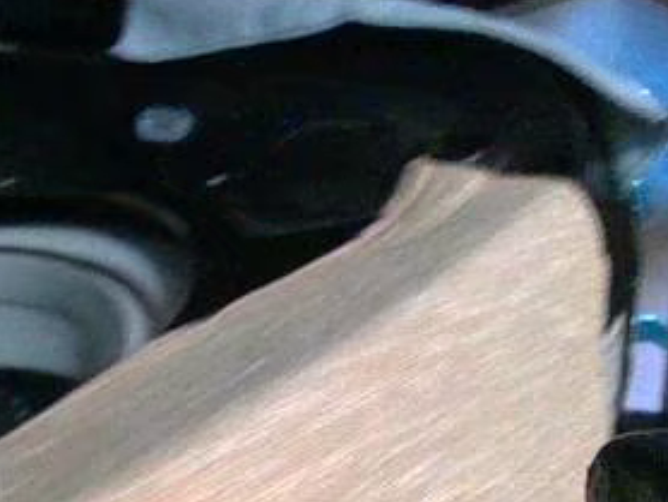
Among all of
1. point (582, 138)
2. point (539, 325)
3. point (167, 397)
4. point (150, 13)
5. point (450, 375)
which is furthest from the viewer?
point (150, 13)

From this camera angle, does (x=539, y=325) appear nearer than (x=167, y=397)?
No

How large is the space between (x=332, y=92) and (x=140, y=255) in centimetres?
15.1

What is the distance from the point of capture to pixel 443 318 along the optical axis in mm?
267

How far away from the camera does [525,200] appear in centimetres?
33.4

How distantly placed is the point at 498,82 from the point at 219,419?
219 millimetres

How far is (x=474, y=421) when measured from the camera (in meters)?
0.27

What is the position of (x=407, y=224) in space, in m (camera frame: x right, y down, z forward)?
(0.024, -0.008, 0.343)

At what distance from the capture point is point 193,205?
1.520ft

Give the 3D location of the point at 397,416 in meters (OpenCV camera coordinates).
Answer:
(0.016, 0.042, 0.243)

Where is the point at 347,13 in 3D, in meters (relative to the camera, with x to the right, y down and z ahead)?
(0.004, -0.097, 0.423)

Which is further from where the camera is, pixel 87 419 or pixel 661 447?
pixel 87 419

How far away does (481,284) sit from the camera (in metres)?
0.29

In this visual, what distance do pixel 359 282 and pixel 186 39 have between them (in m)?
0.23

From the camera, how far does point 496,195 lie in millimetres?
344

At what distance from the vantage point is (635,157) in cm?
37.5

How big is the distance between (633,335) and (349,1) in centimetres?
18.1

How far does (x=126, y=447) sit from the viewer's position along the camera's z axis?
0.659 ft

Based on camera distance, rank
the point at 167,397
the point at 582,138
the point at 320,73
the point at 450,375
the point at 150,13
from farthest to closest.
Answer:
1. the point at 150,13
2. the point at 320,73
3. the point at 582,138
4. the point at 450,375
5. the point at 167,397

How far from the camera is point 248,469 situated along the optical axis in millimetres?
201

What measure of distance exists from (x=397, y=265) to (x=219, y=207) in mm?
164

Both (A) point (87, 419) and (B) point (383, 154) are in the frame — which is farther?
(B) point (383, 154)

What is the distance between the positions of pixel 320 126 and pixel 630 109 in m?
0.12
